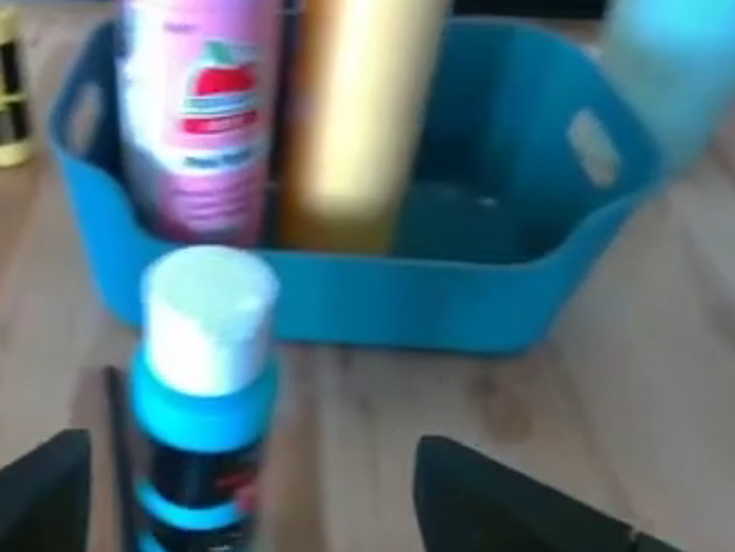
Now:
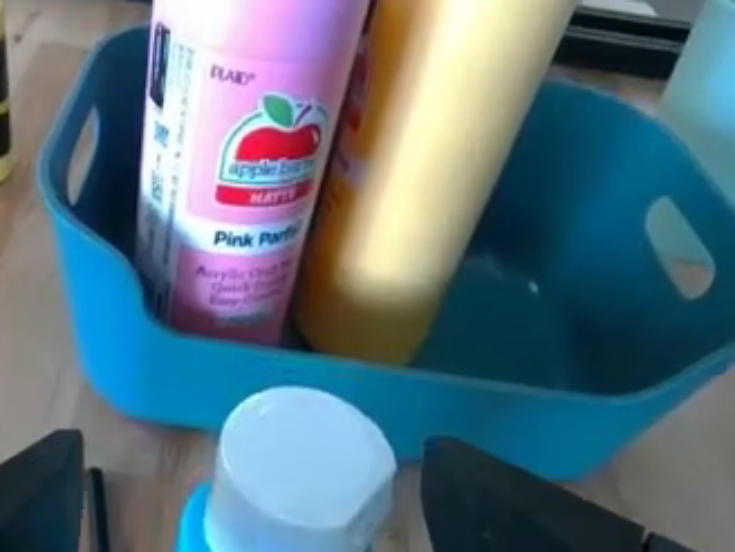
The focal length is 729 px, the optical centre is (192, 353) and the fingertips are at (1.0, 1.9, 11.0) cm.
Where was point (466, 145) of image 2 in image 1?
[391, 64]
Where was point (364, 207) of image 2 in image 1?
[315, 134]
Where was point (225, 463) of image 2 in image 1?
[157, 301]
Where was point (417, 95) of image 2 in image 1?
[342, 33]
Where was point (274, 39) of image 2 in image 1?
out of view
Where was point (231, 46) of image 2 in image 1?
[174, 4]
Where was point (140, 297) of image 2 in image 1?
[131, 215]
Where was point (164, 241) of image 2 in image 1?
[147, 171]
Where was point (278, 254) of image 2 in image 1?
[241, 173]
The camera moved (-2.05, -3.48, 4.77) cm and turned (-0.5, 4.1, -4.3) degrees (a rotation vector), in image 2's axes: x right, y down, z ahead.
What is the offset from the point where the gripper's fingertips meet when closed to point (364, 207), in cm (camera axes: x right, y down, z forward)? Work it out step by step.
Same point in image 1: (315, 134)
Lens distortion: small
Corrected for the turn = (315, 134) rotated by (0.5, -4.1, 4.3) degrees = (278, 137)
Parallax in x = 278 - 364 = -86 px
Pixels from centre = 278 - 192 = 86 px
Depth = (focal length × move right - pixels from centre × move ahead) / parallax = (729 × (-2.05) - 86 × 4.77) / (-86) = (-1494.45 - 410.22) / (-86) = -1904.67 / (-86) = 22.1 cm
Right of the camera = (x - centre x) × depth / focal length = (364 - 192) × 22.1 / 729 = 5.2 cm
Down from the camera = (y - centre y) × depth / focal length = (207 - 353) × 22.1 / 729 = -4.4 cm
From the fingertips = (right, down, depth) - fingertips = (5.2, -4.4, 22.1) - (1.0, 1.9, 11.0) = (4.2, -6.3, 11.1) cm
Between the fingers? no
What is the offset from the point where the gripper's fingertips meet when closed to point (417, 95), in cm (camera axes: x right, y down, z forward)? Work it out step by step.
Same point in image 1: (342, 33)
Lens distortion: small
Corrected for the turn = (342, 33) rotated by (0.5, -4.1, 4.3) degrees = (312, 40)
Parallax in x = 312 - 417 = -105 px
Pixels from centre = 312 - 192 = 120 px
Depth = (focal length × move right - pixels from centre × move ahead) / parallax = (729 × (-2.05) - 120 × 4.77) / (-105) = (-1494.45 - 572.4) / (-105) = -2066.85 / (-105) = 19.7 cm
Right of the camera = (x - centre x) × depth / focal length = (417 - 192) × 19.7 / 729 = 6.1 cm
Down from the camera = (y - centre y) × depth / focal length = (95 - 353) × 19.7 / 729 = -7.0 cm
From the fingertips = (right, down, depth) - fingertips = (6.1, -7.0, 19.7) - (1.0, 1.9, 11.0) = (5.1, -8.9, 8.7) cm
Between the fingers? no
